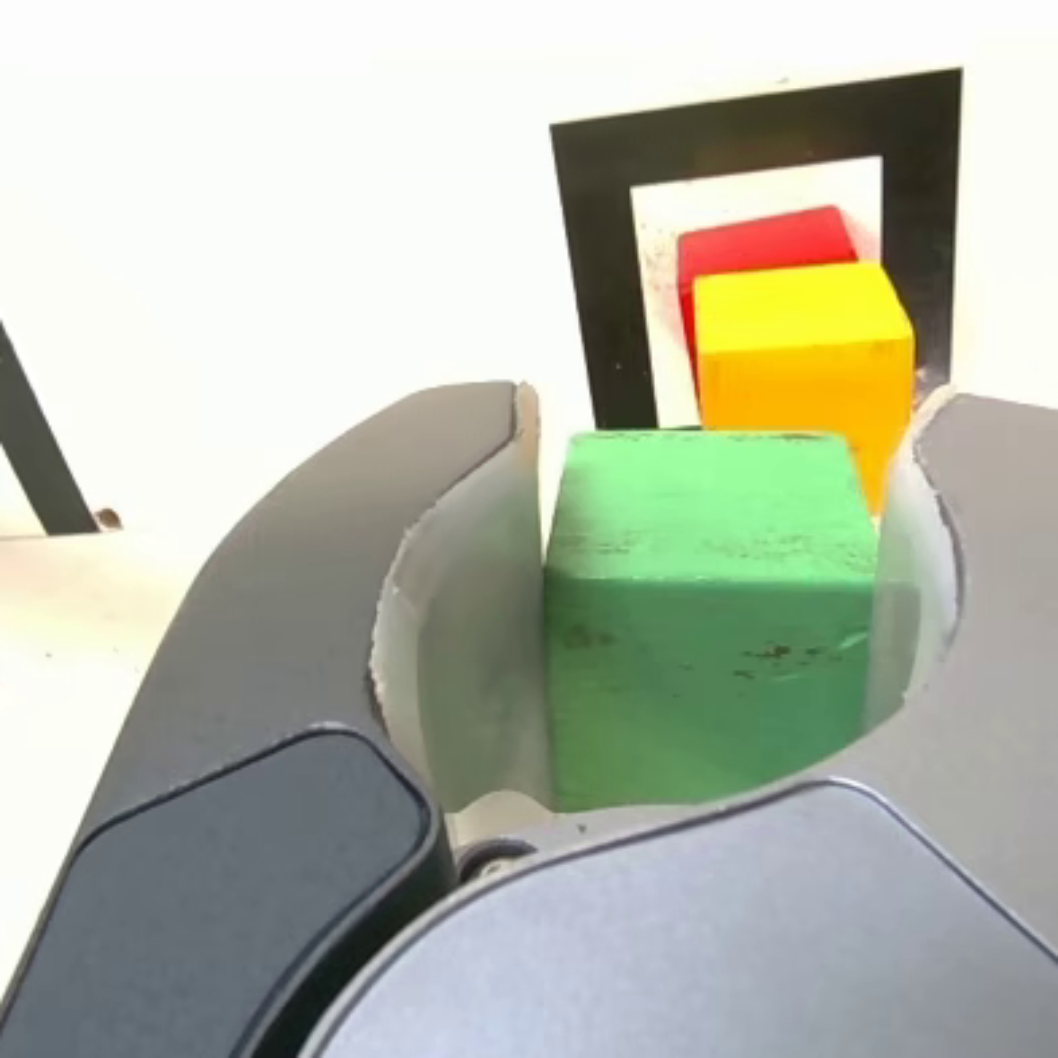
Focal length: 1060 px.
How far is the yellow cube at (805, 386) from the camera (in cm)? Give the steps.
True size ≈ 4.0 cm
Opposite edges: (701, 386), (911, 386)
Size in pixels = 911 - 701 = 210 px
Depth = focal length × true size / size in pixels = 1060 × 4.0 / 210 = 20.2 cm
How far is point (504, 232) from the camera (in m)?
0.277
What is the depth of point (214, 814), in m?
0.069
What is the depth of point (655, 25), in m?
0.245
